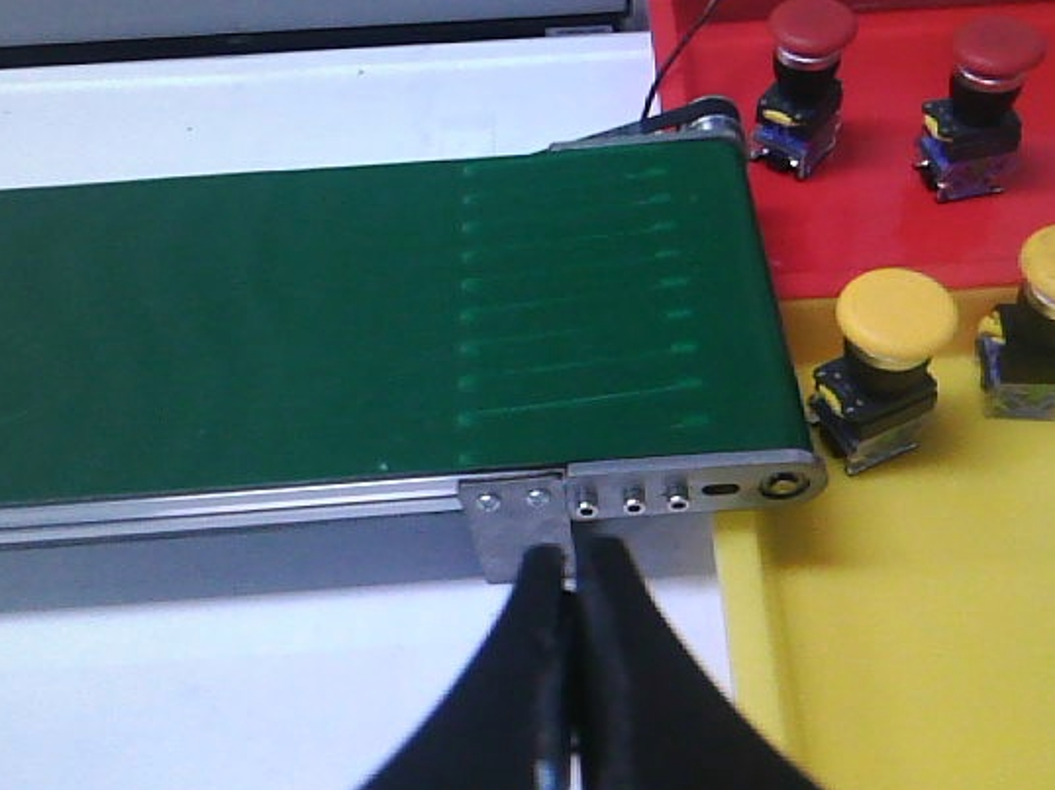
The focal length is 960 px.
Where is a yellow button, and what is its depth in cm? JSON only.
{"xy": [897, 312], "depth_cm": 31.5}
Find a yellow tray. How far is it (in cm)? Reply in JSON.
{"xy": [965, 632], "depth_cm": 32.6}
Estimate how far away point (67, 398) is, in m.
0.323
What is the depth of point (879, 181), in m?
0.461
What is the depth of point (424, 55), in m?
0.556
